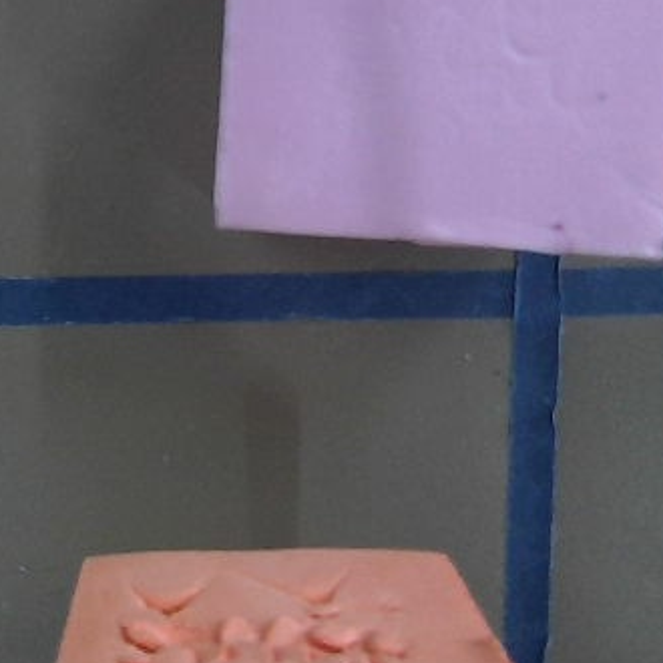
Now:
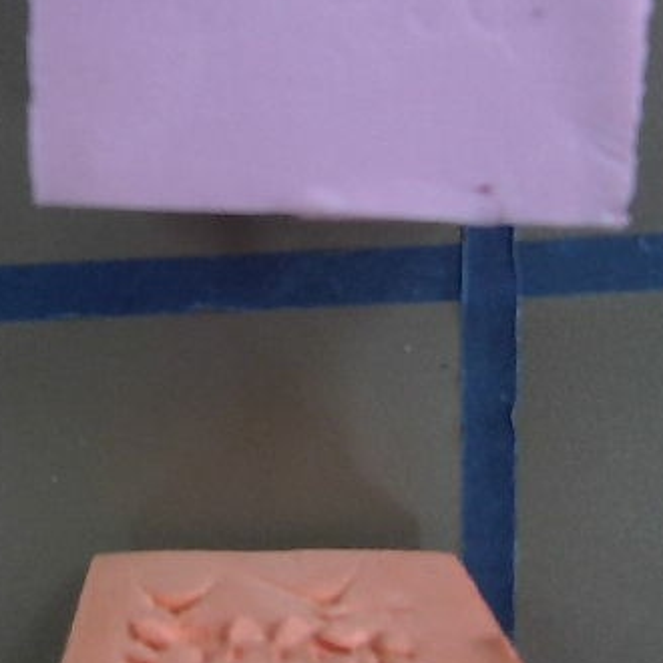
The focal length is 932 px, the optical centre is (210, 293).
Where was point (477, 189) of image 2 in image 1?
[552, 226]
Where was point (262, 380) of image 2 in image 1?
[343, 379]
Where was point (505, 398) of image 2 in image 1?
[547, 401]
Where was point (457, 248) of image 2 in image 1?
[512, 272]
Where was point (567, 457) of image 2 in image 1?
[598, 453]
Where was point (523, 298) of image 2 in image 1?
[565, 317]
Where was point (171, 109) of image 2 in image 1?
[325, 159]
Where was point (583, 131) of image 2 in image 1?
[633, 185]
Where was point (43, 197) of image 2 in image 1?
[224, 222]
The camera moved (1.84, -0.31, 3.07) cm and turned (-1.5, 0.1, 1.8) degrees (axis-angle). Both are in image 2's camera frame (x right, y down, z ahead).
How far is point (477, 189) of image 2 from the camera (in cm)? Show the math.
Same point in image 1: (552, 226)
Lens distortion: small
Corrected for the turn = (552, 226) rotated by (1.5, -0.1, -1.8) degrees = (548, 191)
Parallax in x = 548 − 477 = 71 px
Pixels from centre = 548 − 210 = 338 px
Depth = (focal length × move right − pixels from centre × move ahead) / parallax = (932 × 1.84 − 338 × 3.07) / 71 = (1714.88 − 1037.66) / 71 = 677.22 / 71 = 9.5 cm
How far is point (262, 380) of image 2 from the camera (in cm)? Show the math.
Same point in image 1: (343, 379)
Lens distortion: small
Corrected for the turn = (343, 379) rotated by (1.5, -0.1, -1.8) degrees = (343, 350)
Parallax in x = 343 − 262 = 81 px
Pixels from centre = 343 − 210 = 133 px
Depth = (focal length × move right − pixels from centre × move ahead) / parallax = (932 × 1.84 − 133 × 3.07) / 81 = (1714.88 − 408.31) / 81 = 1306.57 / 81 = 16.1 cm
